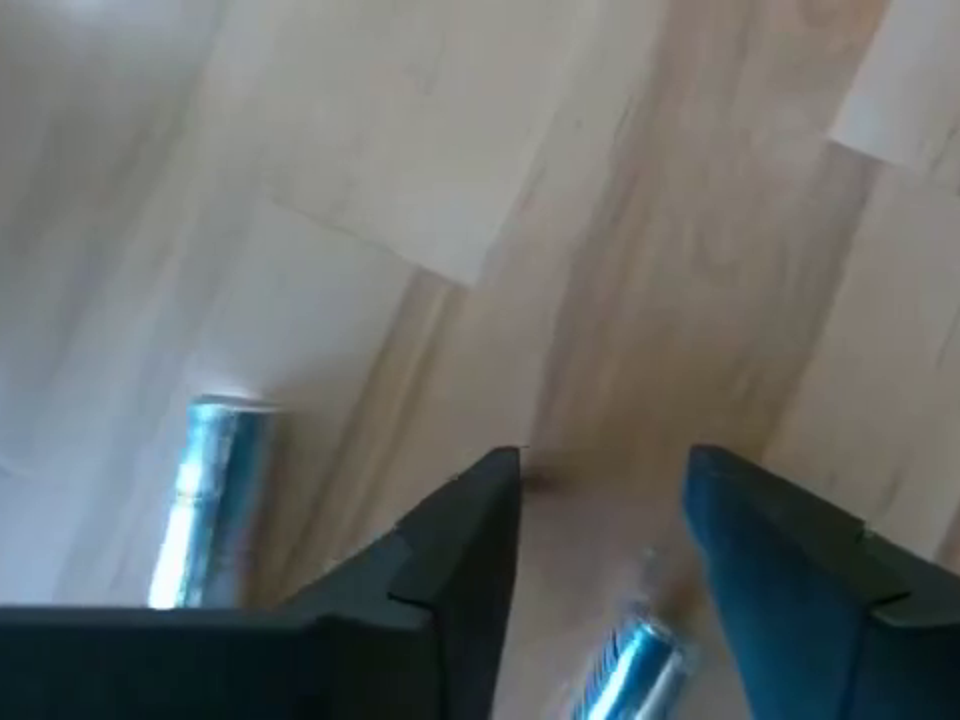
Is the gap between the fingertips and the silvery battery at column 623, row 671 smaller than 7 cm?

Yes

